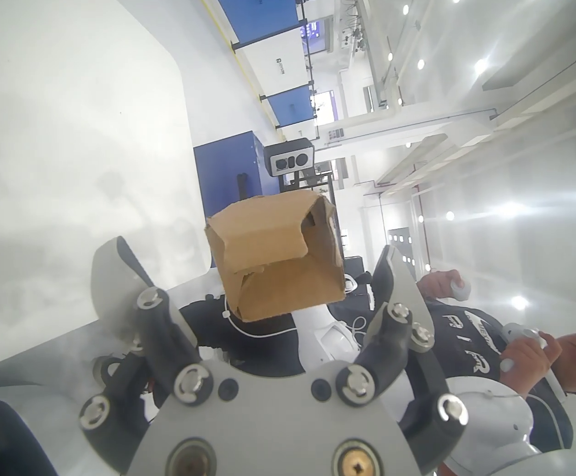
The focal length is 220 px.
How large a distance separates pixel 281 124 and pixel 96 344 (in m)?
5.458

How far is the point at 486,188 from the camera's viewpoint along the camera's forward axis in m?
4.903

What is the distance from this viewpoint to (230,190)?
663 mm

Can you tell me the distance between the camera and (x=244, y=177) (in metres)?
0.661

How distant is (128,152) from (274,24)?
148.88 inches

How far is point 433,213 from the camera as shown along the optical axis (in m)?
6.378

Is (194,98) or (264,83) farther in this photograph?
(264,83)

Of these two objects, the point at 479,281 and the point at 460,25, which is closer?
the point at 460,25

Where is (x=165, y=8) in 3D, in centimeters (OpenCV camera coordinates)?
(-104.0, -195.4, 164.9)

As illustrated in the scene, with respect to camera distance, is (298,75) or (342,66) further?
(342,66)

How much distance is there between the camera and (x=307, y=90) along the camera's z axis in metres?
4.331

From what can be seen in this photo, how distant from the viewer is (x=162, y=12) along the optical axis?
1.619 meters

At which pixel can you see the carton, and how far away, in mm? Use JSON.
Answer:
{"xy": [272, 257], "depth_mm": 89}

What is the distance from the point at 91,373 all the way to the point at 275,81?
4735 millimetres

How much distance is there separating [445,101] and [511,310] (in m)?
4.687

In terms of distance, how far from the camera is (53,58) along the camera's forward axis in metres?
0.257

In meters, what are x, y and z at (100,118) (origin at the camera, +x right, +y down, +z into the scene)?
(-0.309, -0.198, 0.329)

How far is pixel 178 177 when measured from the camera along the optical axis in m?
0.513
